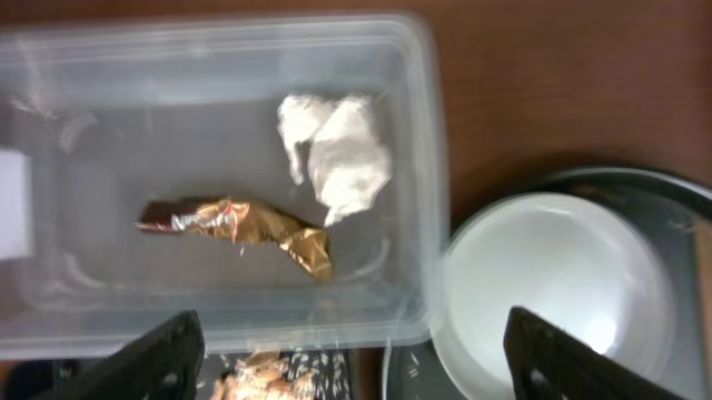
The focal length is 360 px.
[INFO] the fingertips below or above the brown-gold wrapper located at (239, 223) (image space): below
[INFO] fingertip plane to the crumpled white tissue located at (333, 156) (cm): 18.4
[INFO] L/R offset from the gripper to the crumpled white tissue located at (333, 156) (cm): left: 1.7
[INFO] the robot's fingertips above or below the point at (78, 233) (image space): below
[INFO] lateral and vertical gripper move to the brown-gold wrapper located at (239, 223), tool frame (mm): left: 90 / down: 66
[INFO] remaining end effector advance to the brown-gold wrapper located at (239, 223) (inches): 6.7
